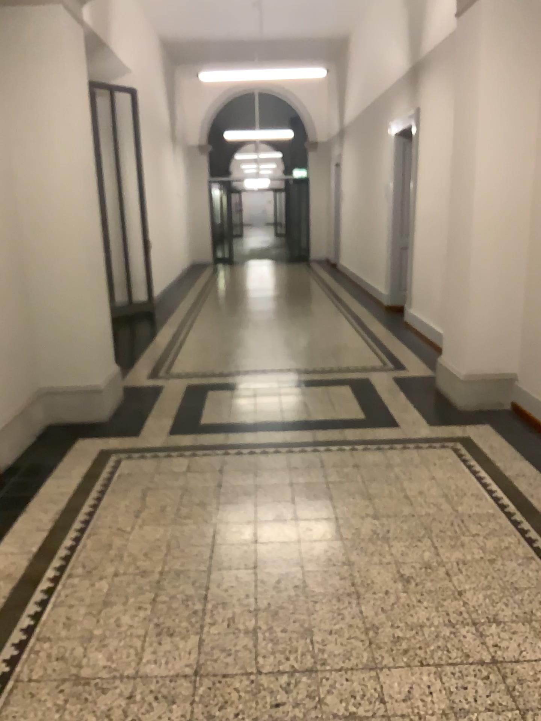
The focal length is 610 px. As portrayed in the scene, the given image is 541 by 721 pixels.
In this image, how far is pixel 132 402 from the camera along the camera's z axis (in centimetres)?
484

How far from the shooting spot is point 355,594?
242 centimetres

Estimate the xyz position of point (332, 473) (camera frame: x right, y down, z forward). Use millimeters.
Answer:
(367, 701, 3533)

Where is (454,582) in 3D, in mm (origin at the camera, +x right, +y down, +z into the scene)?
(748, 935, 2469)

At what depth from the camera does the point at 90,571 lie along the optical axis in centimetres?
261

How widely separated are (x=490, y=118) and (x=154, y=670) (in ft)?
12.6

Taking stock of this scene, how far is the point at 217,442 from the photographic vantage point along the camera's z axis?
4051 millimetres

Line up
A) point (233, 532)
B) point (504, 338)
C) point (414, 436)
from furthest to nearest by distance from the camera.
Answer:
point (504, 338) → point (414, 436) → point (233, 532)

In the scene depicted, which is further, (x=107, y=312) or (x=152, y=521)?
(x=107, y=312)

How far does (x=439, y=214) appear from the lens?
4.91 m

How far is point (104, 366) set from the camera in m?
4.66

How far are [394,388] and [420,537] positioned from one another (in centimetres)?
224

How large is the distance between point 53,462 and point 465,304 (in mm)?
3066

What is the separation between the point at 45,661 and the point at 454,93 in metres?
4.31

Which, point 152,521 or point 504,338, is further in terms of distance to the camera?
point 504,338

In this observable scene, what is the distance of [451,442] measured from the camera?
391 centimetres

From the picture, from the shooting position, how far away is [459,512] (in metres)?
3.02

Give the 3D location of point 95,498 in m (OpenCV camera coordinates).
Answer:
(-0.94, 0.79, 3.28)

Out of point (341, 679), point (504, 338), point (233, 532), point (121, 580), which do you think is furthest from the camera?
point (504, 338)

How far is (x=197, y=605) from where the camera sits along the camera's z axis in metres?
2.37

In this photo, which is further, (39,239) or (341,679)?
(39,239)

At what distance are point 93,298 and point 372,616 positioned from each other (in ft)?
10.2

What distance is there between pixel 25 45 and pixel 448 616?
3.99m
